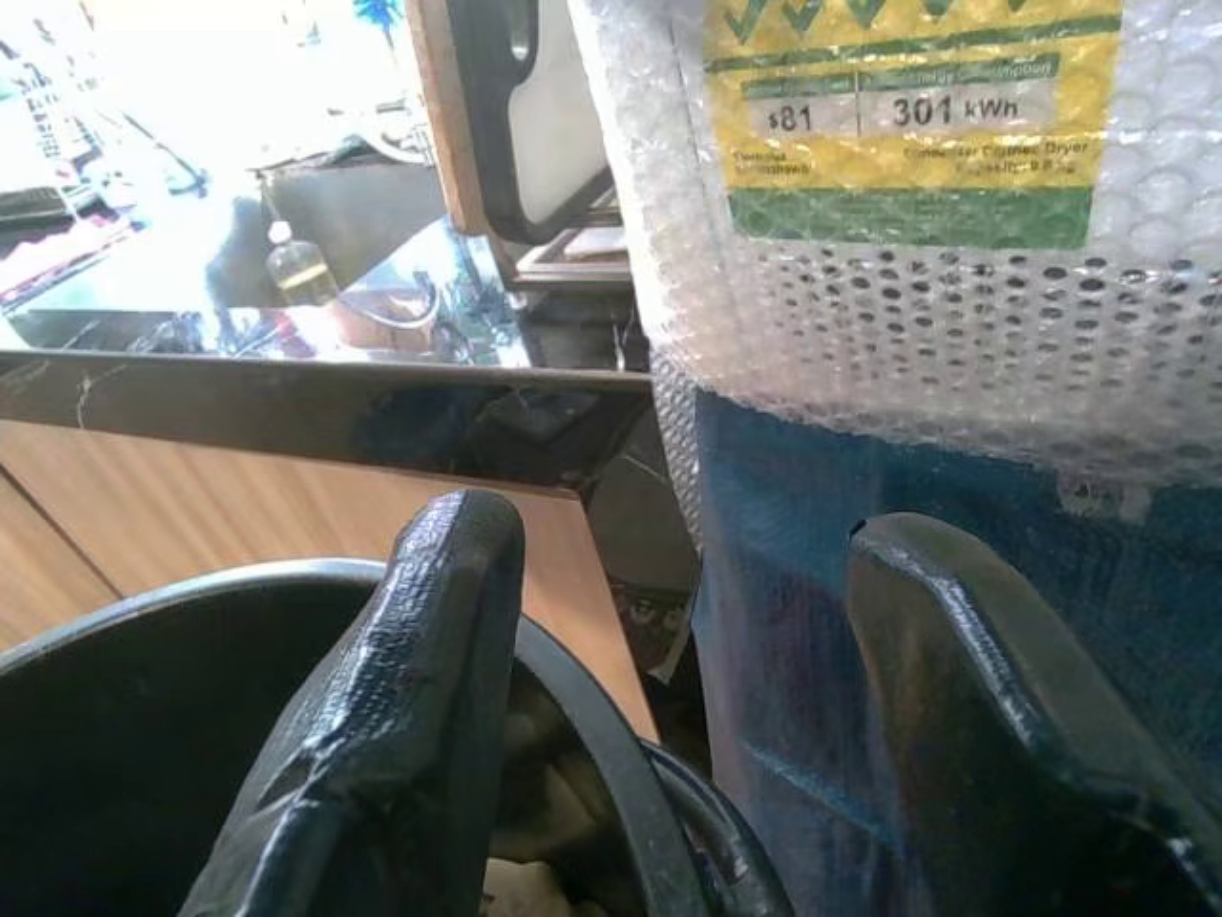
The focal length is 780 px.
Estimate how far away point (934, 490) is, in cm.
23.4
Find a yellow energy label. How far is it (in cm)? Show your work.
Location: (888, 123)
Edge pixels: (713, 124), (1104, 124)
Size in pixels = 1104 − 713 = 391 px
Actual size ≈ 8.2 cm
Depth = focal length × actual size / size in pixels = 780 × 8.2 / 391 = 16.4 cm
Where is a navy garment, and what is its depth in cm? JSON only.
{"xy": [787, 488], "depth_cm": 28.8}
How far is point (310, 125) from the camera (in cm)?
107.2
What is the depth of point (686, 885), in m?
0.124
